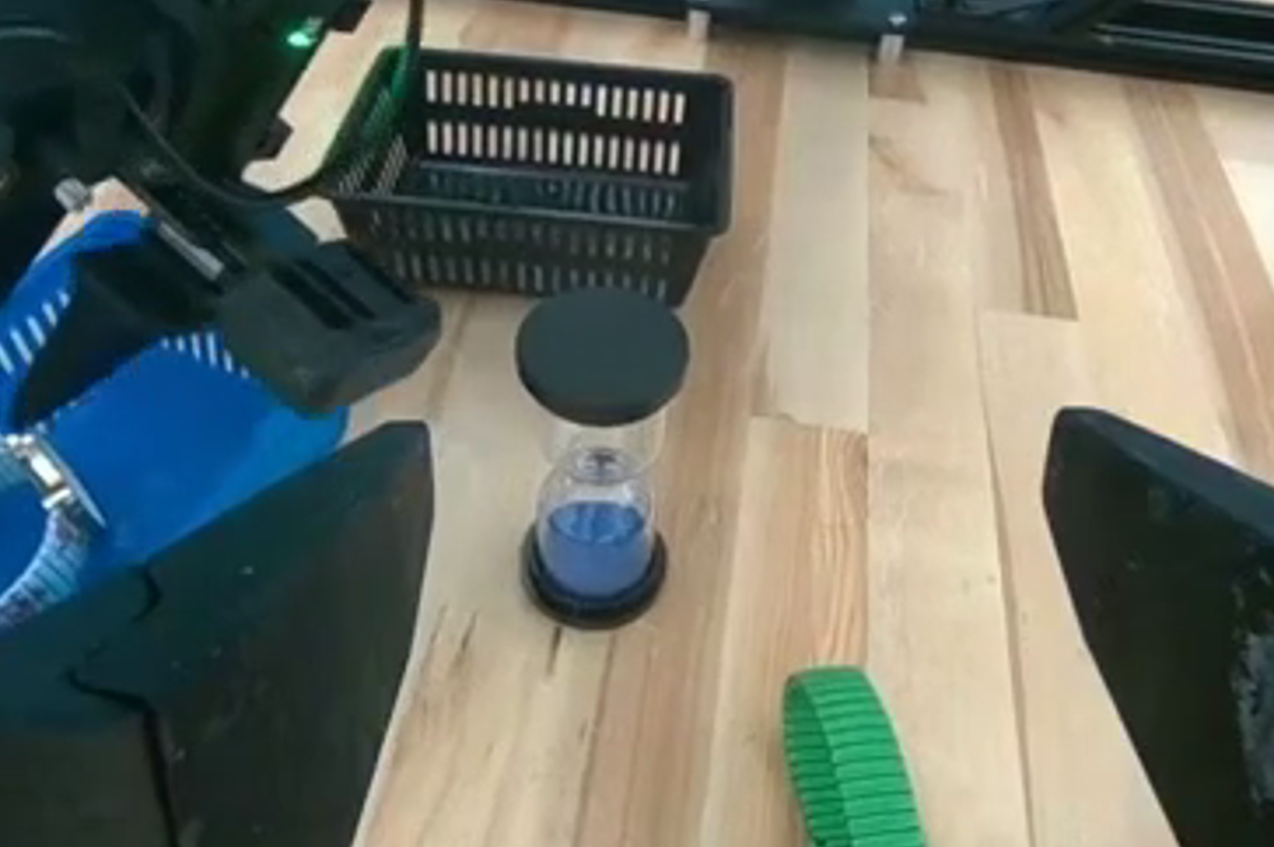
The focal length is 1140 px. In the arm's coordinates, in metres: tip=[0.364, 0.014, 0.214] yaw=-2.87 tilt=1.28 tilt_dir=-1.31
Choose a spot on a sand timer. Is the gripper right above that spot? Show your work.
Sand timer: pixel (600, 337)
Where the gripper would land: below the image
Gap right in the image ≈ -0.020 m
Gap up in the image ≈ 0.153 m
Image right, in the arm's axes = (cos(yaw), sin(yaw)) = (cos(-2.87), sin(-2.87)) = (-0.963, -0.268)
Image up, in the arm's axes = (-sin(yaw), cos(yaw)) = (0.268, -0.963)
Move = gap right · image right + gap up · image up = -0.020 · (-0.963, -0.268) + 0.153 · (0.268, -0.963) = (0.060, -0.142) m
Goal = tip + move = (0.364, 0.014) + (0.060, -0.142) = (0.424, -0.128) m
Distance to move = √(0.060² + (-0.142)²) = 0.154 m
Lined up (within 0.02 m)? 0.154 ≥ 0.02, so no
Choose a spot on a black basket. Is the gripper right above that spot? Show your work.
Black basket: pixel (470, 211)
Where the gripper would land: below the image
Gap right in the image ≈ -0.071 m
Gap up in the image ≈ 0.269 m
Image right, in the arm's axes = (cos(yaw), sin(yaw)) = (cos(-2.87), sin(-2.87)) = (-0.963, -0.268)
Image up, in the arm's axes = (-sin(yaw), cos(yaw)) = (0.268, -0.963)
Move = gap right · image right + gap up · image up = -0.071 · (-0.963, -0.268) + 0.269 · (0.268, -0.963) = (0.140, -0.240) m
Goal = tip + move = (0.364, 0.014) + (0.140, -0.240) = (0.504, -0.226) m
Distance to move = √(0.140² + (-0.240)²) = 0.278 m
Lined up (within 0.02 m)? 0.278 ≥ 0.02, so no
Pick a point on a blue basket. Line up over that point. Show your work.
Blue basket: pixel (180, 439)
Where the gripper would land: below the image
Gap right in the image ≈ -0.164 m
Gap up in the image ≈ 0.197 m
Image right, in the arm's axes = (cos(yaw), sin(yaw)) = (cos(-2.87), sin(-2.87)) = (-0.963, -0.268)
Image up, in the arm's axes = (-sin(yaw), cos(yaw)) = (0.268, -0.963)
Move = gap right · image right + gap up · image up = -0.164 · (-0.963, -0.268) + 0.197 · (0.268, -0.963) = (0.211, -0.146) m
Goal = tip + move = (0.364, 0.014) + (0.211, -0.146) = (0.575, -0.132) m
Distance to move = √(0.211² + (-0.146)²) = 0.257 m
Lined up to begin with (within 0.02 m)? 0.257 ≥ 0.02, so no
